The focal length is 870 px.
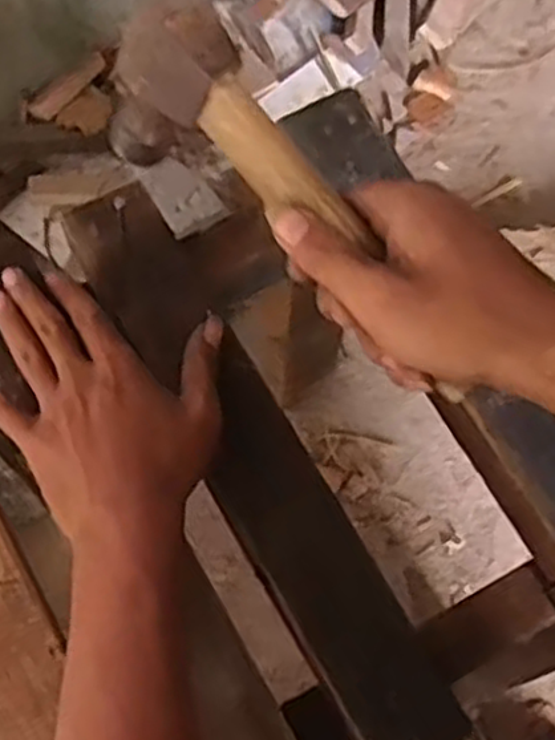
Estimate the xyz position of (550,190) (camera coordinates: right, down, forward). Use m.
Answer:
(0.322, -0.208, 1.089)

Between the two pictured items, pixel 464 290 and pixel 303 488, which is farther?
pixel 303 488

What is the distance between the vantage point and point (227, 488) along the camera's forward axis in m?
0.47

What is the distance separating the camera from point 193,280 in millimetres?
539

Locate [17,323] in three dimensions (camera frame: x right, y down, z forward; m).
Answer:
(-0.147, -0.025, 0.489)

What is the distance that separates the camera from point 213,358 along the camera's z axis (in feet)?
1.59

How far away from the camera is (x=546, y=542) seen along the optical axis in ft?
1.58

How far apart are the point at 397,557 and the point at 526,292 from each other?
54.9 centimetres

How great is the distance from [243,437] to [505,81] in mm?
774

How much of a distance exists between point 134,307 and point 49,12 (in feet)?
2.06

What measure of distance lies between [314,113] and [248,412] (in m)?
0.21

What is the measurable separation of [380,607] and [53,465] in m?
0.19

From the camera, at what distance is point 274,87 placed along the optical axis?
1.06 meters

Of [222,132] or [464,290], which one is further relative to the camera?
[222,132]

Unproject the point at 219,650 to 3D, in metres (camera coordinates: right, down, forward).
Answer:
(-0.030, 0.144, 0.431)

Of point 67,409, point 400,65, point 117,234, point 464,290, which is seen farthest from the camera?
point 400,65

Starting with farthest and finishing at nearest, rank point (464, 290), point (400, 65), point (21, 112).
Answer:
point (400, 65) → point (21, 112) → point (464, 290)

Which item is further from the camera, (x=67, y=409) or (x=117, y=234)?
(x=117, y=234)

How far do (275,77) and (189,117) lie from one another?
699 mm

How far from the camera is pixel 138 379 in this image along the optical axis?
1.485 feet

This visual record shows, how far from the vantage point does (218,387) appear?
481 millimetres

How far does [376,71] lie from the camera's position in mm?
1076

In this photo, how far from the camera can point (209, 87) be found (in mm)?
387
